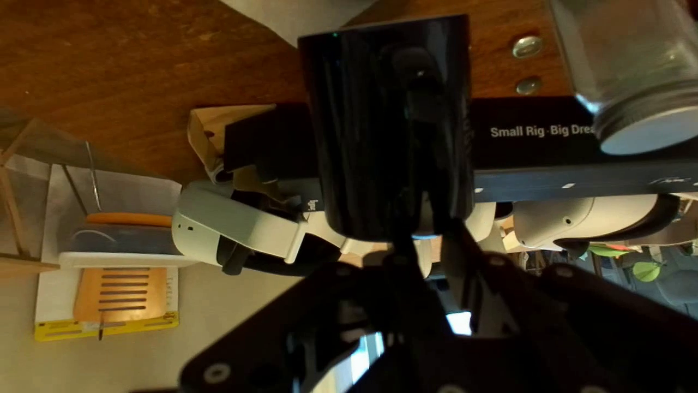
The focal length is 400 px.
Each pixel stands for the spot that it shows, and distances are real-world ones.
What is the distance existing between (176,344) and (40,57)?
227.8 centimetres

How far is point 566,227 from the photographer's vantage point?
0.444 metres

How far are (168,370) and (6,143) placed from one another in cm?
135.3

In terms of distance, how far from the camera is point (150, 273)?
7.001 feet

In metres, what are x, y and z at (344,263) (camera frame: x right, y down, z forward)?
(-0.002, 0.020, 0.123)

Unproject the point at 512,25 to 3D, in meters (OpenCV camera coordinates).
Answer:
(0.100, -0.107, 0.249)

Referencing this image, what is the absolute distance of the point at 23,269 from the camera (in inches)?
55.56

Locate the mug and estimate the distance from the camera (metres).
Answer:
(381, 130), 0.148 metres

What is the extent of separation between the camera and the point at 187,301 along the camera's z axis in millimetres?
2273

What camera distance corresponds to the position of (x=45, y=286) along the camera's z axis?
74.19 inches

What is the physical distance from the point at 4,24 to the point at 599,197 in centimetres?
49.2

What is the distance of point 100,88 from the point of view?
10.96 inches

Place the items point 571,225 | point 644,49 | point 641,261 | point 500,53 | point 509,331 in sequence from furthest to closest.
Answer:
point 641,261, point 571,225, point 500,53, point 644,49, point 509,331

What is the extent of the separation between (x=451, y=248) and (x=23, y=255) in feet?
5.480

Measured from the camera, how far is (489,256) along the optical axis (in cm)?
12.8

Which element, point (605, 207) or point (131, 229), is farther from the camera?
point (131, 229)

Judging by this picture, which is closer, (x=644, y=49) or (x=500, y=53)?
(x=644, y=49)

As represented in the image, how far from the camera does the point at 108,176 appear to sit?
208.2 centimetres
